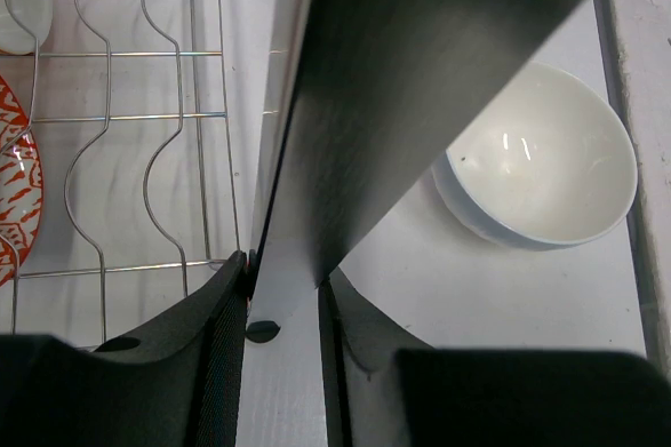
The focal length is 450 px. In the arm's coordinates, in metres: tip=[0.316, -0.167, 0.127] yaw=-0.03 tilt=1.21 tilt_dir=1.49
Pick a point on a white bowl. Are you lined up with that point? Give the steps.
White bowl: at (540, 175)
Spot straight below the gripper: (285, 262)
Gap right in the image ≈ 0.181 m
Gap up in the image ≈ 0.089 m
Image right, in the arm's axes = (cos(yaw), sin(yaw)) = (cos(-0.03), sin(-0.03)) = (1.000, -0.030)
Image up, in the arm's axes = (-sin(yaw), cos(yaw)) = (0.030, 1.000)
Move = gap right × image right + gap up × image up = 0.181 × (1.000, -0.030) + 0.089 × (0.030, 1.000) = (0.184, 0.084) m
New position = tip + move = (0.316, -0.167) + (0.184, 0.084) = (0.500, -0.083) m
Length of the move = √(0.184² + 0.084²) = 0.202 m
Lined up (within 0.02 m)? 0.202 ≥ 0.02, so no
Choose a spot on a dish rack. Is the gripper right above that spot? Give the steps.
Dish rack: at (186, 104)
Spot straight below the gripper: (285, 262)
Gap right in the image ≈ -0.058 m
Gap up in the image ≈ 0.129 m
Image right, in the arm's axes = (cos(yaw), sin(yaw)) = (cos(-0.03), sin(-0.03)) = (1.000, -0.030)
Image up, in the arm's axes = (-sin(yaw), cos(yaw)) = (0.030, 1.000)
Move = gap right × image right + gap up × image up = -0.058 × (1.000, -0.030) + 0.129 × (0.030, 1.000) = (-0.054, 0.131) m
New position = tip + move = (0.316, -0.167) + (-0.054, 0.131) = (0.262, -0.036) m
Length of the move = √((-0.054)² + 0.131²) = 0.142 m
Lined up (within 0.02 m)? 0.142 ≥ 0.02, so no
